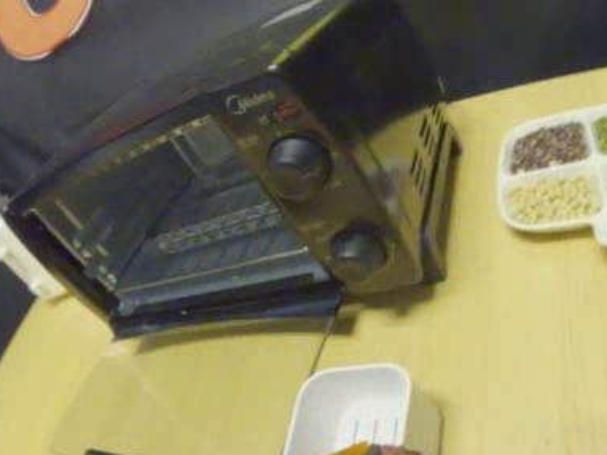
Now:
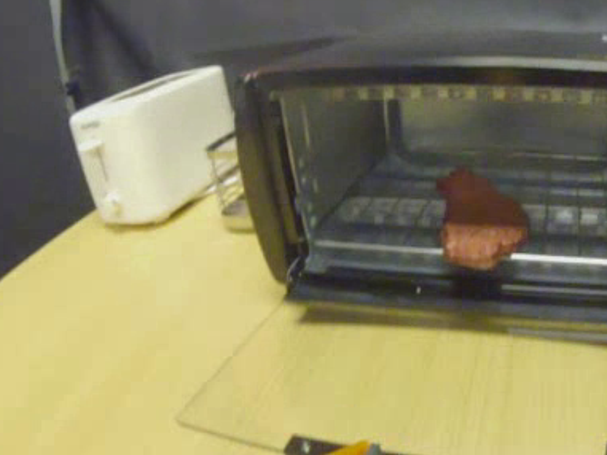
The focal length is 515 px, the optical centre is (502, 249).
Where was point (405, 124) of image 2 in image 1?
[196, 149]
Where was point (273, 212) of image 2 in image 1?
[74, 284]
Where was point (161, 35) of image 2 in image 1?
[36, 126]
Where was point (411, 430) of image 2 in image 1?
[177, 429]
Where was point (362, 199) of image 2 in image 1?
[159, 235]
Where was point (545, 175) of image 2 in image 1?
hidden
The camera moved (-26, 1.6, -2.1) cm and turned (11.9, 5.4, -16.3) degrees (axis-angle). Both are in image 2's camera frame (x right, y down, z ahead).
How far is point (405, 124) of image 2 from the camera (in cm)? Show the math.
Same point in image 1: (196, 149)
Lens distortion: too large to triangulate
Depth by eye ≈ 53.0 cm
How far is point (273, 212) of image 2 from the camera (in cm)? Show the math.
Same point in image 1: (74, 284)
Lens distortion: too large to triangulate
Depth by eye ≈ 32.8 cm
